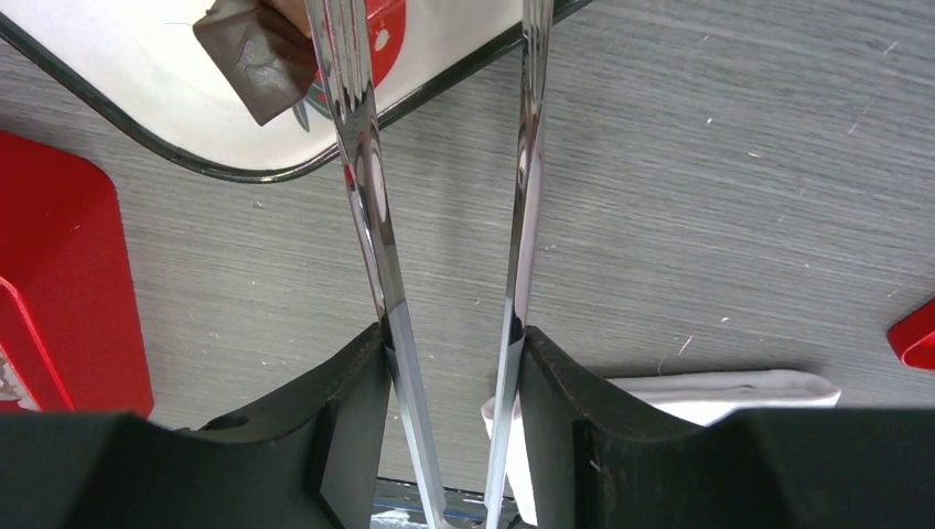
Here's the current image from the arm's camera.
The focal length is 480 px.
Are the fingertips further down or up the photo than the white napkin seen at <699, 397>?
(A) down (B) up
B
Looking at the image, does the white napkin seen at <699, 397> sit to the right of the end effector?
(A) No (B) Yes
B
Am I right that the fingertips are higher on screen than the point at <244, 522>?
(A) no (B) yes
B
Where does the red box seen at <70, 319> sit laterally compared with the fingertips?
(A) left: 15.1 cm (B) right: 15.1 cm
A
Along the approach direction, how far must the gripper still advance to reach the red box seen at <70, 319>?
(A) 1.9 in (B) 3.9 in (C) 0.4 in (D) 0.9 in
D
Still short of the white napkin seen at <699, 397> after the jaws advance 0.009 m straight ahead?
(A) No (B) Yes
B
